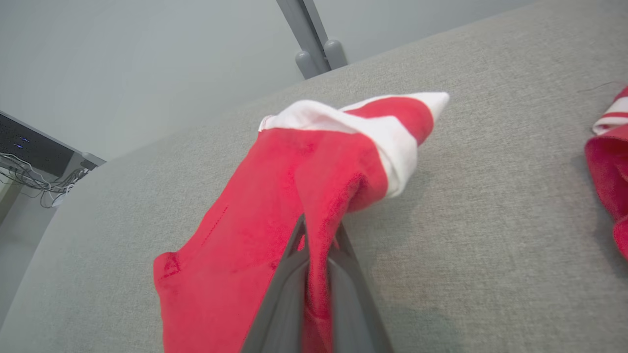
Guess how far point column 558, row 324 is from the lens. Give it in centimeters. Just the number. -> 10.9
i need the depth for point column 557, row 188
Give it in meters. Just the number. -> 0.133
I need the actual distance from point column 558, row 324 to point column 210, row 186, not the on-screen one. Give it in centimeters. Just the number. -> 28.3
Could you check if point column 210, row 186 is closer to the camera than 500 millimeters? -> yes
